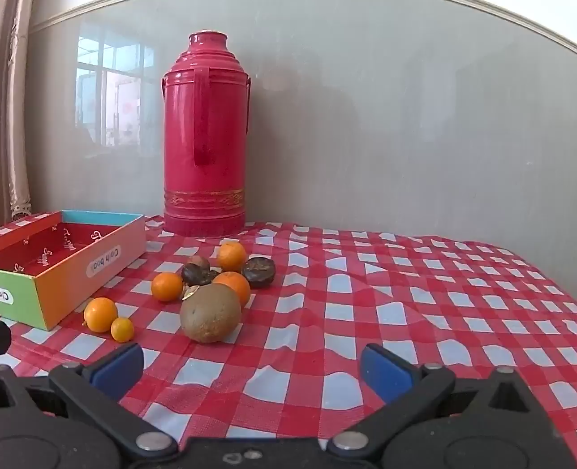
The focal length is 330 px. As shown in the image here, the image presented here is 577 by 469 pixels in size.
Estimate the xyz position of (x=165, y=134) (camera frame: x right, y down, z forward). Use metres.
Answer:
(-0.207, -0.178, 0.532)

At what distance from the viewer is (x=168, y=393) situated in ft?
0.668

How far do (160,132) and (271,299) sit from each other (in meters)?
0.493

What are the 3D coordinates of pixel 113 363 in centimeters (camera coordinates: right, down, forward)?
(-5.6, 4.1, 9.2)

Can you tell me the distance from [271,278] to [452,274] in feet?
0.929

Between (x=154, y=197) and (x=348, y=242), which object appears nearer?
(x=348, y=242)

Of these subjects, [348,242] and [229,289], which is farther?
[348,242]

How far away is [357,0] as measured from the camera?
55.3cm

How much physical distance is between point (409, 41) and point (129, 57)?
0.603 metres

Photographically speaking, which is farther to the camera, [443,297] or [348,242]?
[348,242]

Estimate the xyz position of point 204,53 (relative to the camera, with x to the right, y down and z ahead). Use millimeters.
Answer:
(-130, -303, 483)

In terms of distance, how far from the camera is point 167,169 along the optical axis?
54.4cm

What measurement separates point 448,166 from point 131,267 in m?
0.609

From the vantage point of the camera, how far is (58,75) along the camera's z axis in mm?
638

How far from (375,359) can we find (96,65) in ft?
2.762

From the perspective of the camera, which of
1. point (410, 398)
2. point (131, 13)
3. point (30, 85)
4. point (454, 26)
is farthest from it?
point (30, 85)

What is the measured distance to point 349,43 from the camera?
22.91 inches

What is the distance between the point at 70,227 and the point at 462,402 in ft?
1.859

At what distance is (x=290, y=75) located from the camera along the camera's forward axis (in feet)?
2.006

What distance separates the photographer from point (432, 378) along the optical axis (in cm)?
7.8

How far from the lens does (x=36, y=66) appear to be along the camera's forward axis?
2.074 feet

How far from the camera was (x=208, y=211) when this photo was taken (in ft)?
1.767

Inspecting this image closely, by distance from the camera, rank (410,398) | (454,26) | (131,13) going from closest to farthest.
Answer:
(410,398)
(454,26)
(131,13)
